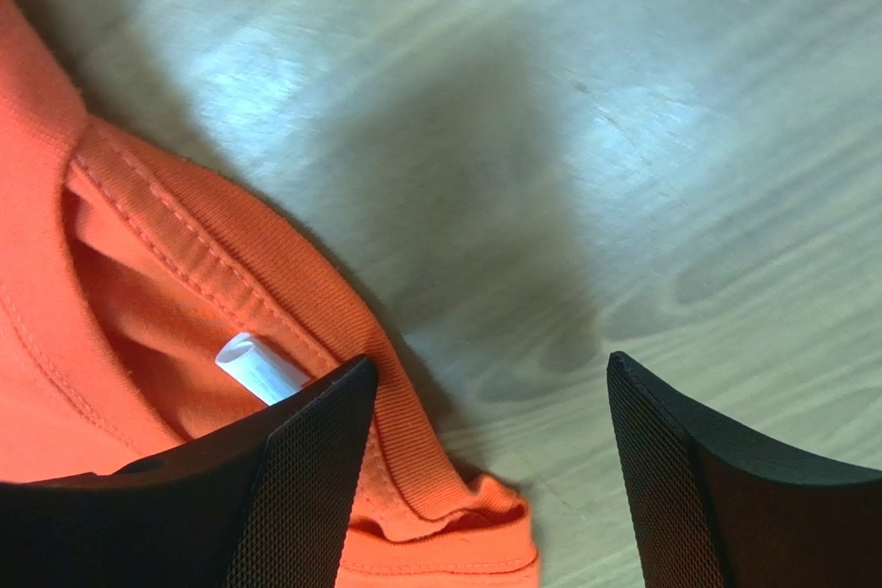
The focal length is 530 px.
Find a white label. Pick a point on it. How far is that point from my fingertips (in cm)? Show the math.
Where the fingertips would meet: at (490, 369), depth ≈ 14.9 cm
White label: at (257, 364), depth ≈ 13.7 cm
Ahead = object depth - fingertip depth = 13.7 - 14.9 = -1.2 cm
Right of the fingertips ≈ -6.0 cm
Down from the fingertips ≈ -0.3 cm
Total distance = √(ahead² + right² + down²) = √((-1.2)² + (-6.0)² + (-0.3)²) = 6.1 cm
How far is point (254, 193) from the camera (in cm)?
12.9
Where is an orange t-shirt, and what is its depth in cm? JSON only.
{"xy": [33, 306], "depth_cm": 13.2}
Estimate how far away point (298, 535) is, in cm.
9.6
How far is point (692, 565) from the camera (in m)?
0.082
